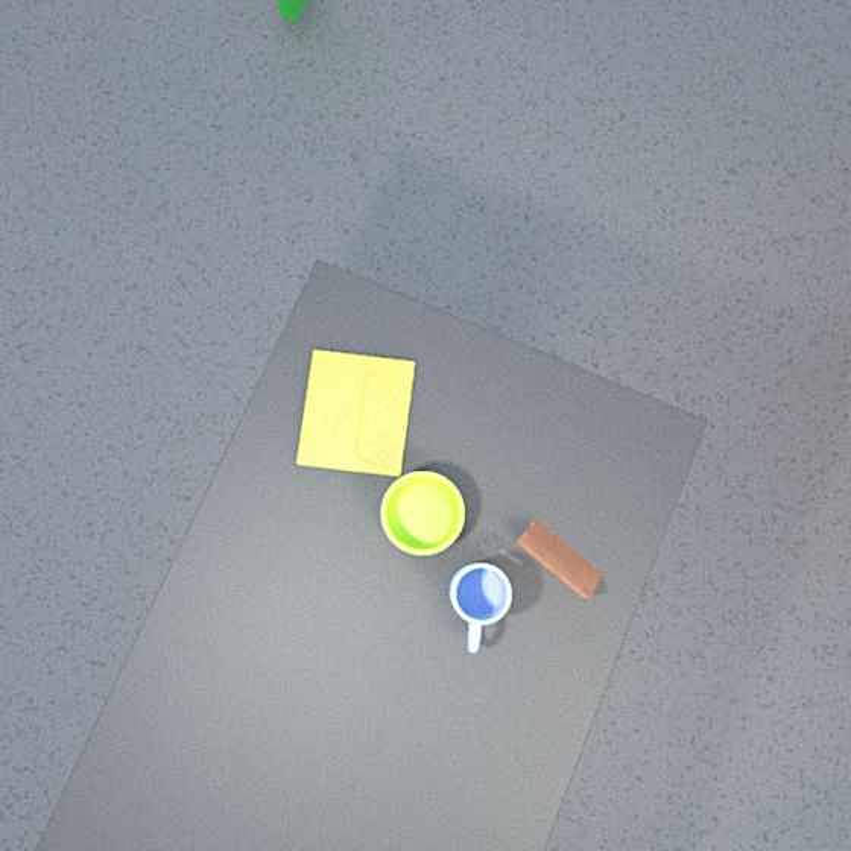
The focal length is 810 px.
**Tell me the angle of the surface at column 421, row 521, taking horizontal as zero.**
0 deg

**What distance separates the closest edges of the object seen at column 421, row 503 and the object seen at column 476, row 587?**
0.03 meters

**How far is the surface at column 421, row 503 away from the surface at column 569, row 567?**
0.20 meters

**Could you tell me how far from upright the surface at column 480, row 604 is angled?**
90 deg

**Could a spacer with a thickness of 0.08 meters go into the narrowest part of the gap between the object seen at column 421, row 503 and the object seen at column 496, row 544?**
no

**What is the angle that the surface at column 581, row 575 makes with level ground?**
51 deg

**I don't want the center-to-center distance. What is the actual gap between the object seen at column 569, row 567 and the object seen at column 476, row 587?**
0.05 meters

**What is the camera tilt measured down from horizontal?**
80 deg

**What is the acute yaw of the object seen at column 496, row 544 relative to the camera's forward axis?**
57 deg

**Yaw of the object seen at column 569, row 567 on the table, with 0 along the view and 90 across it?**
49 deg

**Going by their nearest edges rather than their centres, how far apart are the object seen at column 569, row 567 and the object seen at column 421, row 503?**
0.08 meters

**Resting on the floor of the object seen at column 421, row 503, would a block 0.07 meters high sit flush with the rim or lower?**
no

